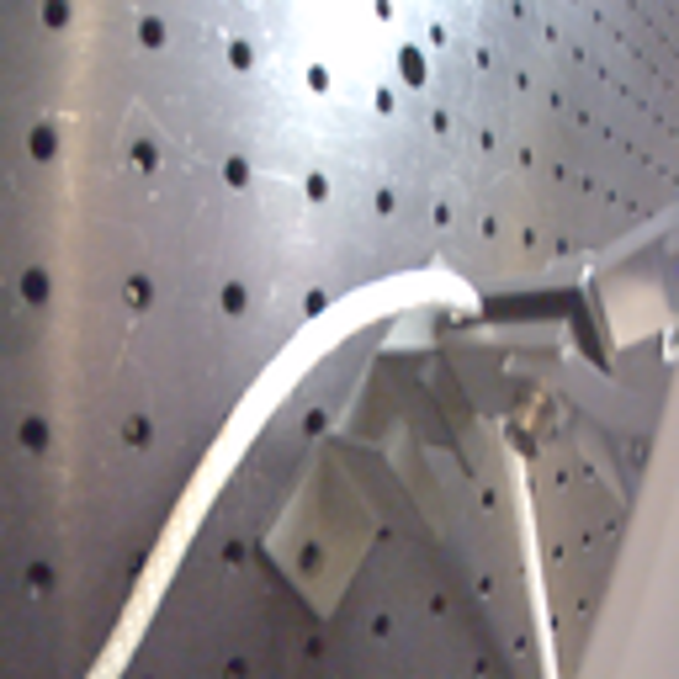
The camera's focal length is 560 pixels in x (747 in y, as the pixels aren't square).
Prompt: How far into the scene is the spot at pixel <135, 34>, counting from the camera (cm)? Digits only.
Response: 11.7

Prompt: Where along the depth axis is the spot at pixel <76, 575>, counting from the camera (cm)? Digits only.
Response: 10.9

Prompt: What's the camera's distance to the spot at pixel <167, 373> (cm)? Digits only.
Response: 12.2

